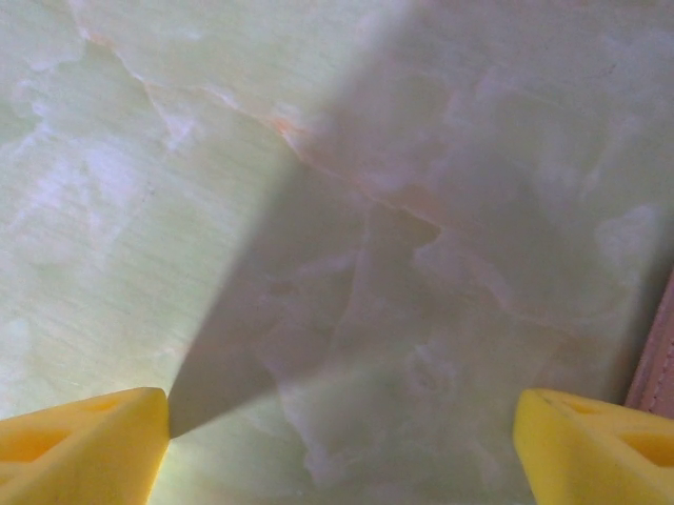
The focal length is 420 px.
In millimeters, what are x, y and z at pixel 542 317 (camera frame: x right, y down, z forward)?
(46, 15, 92)

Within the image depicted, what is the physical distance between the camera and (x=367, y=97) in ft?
0.300

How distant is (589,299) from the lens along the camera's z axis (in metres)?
0.092

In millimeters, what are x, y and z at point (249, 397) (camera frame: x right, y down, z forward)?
(-20, 33, 94)

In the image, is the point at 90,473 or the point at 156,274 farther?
the point at 156,274

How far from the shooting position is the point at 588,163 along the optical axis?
9.1 cm

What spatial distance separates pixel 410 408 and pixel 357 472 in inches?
0.75

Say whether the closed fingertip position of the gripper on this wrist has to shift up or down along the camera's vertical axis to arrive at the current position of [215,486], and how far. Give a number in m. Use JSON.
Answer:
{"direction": "down", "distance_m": 0.024}

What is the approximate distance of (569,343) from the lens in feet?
0.302

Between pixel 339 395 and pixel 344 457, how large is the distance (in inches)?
0.57

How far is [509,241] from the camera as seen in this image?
0.301 feet

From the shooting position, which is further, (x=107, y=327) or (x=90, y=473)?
(x=107, y=327)

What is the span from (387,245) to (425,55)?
4.3cm

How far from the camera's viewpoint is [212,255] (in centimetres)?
9.3

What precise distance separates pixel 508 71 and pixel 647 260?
52 mm

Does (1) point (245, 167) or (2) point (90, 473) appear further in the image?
(1) point (245, 167)

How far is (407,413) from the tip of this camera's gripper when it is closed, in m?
0.016

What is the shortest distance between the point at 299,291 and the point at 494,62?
0.067 metres

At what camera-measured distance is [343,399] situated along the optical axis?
0.306 feet

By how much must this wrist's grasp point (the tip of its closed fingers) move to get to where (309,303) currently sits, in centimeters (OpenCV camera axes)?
(-0.7, -1.8, -0.2)

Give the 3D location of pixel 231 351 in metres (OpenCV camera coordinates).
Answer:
(-0.024, 0.023, 0.093)

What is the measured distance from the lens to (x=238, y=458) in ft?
0.309

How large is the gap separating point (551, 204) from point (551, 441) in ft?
0.161

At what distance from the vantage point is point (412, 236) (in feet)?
0.302

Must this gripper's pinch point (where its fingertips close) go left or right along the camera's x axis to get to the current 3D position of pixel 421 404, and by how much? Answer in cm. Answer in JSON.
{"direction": "right", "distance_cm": 1.8}
